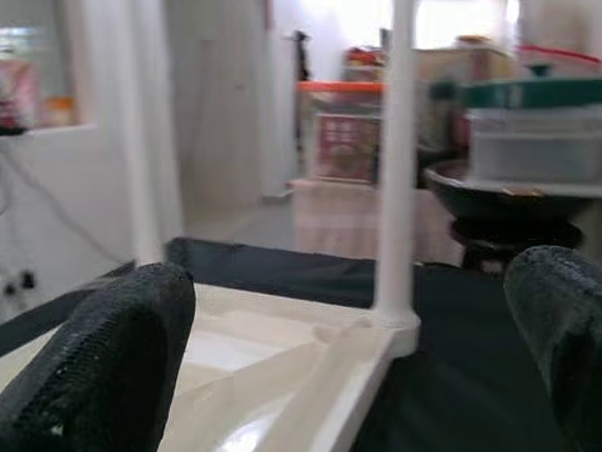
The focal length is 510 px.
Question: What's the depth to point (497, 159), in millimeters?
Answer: 930 mm

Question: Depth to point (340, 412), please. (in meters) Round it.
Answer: 0.42 m

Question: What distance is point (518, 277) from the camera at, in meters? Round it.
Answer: 0.10 m

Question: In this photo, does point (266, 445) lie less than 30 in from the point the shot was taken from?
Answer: yes

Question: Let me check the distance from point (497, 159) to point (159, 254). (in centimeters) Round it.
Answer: 65 cm

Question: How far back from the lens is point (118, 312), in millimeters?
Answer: 75 mm

